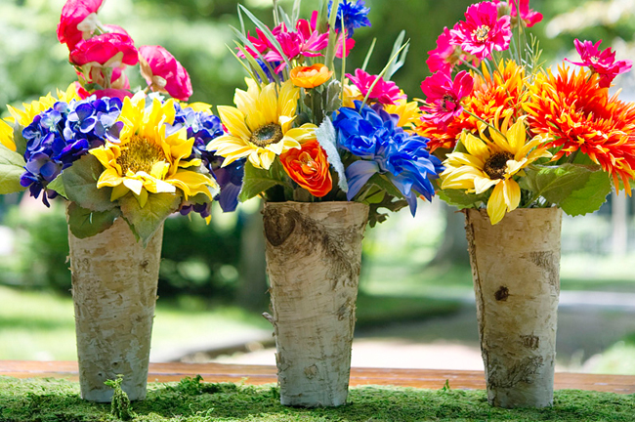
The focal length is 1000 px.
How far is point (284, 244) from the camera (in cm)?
112.0
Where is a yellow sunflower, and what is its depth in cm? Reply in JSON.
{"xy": [149, 154], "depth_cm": 109.0}
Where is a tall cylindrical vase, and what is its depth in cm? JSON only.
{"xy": [314, 296], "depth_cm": 111.9}
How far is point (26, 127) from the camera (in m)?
1.121
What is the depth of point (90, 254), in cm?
113.8
